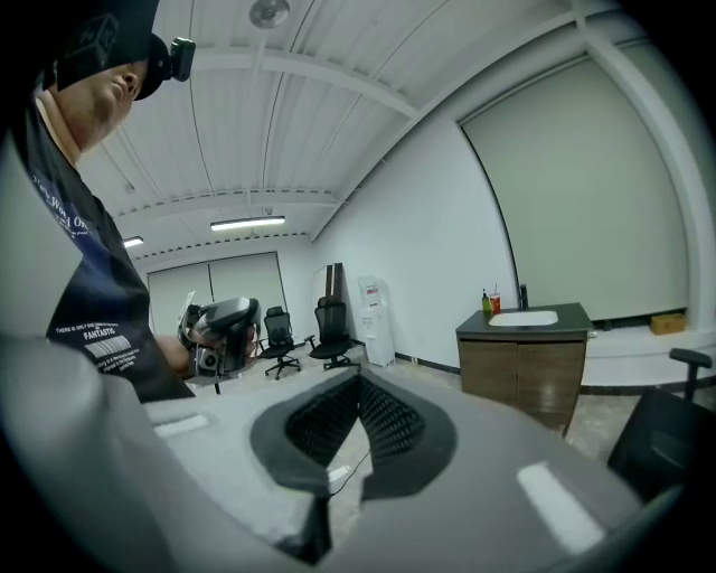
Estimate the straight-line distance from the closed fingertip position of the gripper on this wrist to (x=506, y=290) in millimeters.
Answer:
1498

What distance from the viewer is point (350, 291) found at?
3.16m

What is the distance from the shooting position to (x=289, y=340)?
8.882 ft

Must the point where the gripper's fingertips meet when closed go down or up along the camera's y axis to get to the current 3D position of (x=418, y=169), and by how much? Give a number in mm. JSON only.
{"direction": "up", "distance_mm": 1284}

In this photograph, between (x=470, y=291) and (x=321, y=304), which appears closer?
(x=470, y=291)

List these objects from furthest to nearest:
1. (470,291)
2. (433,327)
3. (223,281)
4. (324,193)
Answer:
(223,281)
(324,193)
(433,327)
(470,291)

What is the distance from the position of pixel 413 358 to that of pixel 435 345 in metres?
0.44

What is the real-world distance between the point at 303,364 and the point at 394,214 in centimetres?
277.0

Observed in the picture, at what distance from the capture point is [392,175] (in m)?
1.80

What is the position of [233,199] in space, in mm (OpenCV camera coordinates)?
(-1745, -1208, 1832)

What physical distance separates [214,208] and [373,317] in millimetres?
2603

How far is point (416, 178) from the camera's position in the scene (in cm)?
154.2

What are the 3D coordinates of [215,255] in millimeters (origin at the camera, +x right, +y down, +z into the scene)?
(-3295, -732, 3099)

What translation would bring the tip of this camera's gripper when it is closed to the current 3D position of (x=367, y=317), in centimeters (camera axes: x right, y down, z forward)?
(9.7, 34.2, 214.1)

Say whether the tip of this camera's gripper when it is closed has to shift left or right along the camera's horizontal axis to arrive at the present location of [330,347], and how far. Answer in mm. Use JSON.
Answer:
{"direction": "left", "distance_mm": 391}

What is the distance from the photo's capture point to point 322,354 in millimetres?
1966

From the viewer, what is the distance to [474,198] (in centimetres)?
113.5

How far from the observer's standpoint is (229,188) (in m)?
1.71

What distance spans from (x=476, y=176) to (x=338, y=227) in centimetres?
246.1

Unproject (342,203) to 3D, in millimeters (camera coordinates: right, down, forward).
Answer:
(-298, -1410, 2621)

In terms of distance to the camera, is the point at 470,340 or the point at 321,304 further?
the point at 321,304

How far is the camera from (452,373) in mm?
1598

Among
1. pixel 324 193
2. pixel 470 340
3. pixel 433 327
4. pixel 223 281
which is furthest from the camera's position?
pixel 223 281

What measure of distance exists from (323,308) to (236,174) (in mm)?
2143

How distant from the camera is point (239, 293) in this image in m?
3.41

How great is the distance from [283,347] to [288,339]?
0.21 m

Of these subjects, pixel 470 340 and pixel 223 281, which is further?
pixel 223 281
